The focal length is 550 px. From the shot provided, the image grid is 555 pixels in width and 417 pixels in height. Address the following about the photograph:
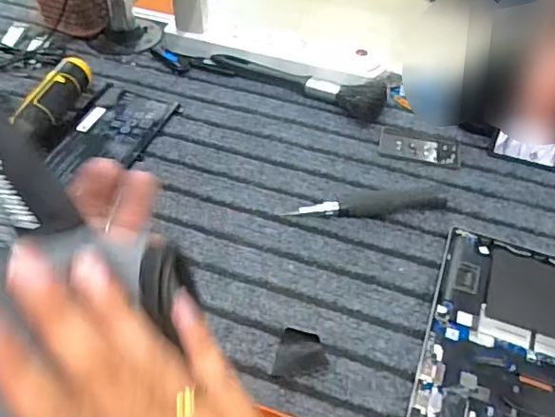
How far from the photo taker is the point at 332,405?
363mm

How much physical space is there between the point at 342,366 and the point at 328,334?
2.6 cm

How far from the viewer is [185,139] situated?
1.821 feet

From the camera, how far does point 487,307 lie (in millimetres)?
409

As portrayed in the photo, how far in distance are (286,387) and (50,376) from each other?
0.22 metres

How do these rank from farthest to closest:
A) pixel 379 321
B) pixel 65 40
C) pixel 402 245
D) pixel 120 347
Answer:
pixel 65 40, pixel 402 245, pixel 379 321, pixel 120 347

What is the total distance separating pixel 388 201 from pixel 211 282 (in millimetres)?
172

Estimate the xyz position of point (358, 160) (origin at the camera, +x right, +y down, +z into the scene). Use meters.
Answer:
(0.080, -0.047, 0.542)

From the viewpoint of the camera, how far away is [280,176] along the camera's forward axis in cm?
52.1

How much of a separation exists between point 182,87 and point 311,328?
339 millimetres

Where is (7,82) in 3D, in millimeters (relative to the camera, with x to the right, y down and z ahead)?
(-306, -143, 621)

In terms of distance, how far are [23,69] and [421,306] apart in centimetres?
51.6

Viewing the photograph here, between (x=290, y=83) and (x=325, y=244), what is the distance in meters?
0.24

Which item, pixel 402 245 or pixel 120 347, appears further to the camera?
pixel 402 245

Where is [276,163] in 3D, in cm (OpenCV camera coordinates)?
(-0.1, -4.4, 53.4)

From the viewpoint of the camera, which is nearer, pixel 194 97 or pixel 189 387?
pixel 189 387

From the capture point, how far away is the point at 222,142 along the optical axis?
55.4 cm

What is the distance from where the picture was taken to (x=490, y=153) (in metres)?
0.56

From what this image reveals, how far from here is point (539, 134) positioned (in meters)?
0.53

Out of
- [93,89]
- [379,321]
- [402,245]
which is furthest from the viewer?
[93,89]

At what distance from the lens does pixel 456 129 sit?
585 mm

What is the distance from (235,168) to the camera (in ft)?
1.72

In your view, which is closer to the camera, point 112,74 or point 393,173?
point 393,173
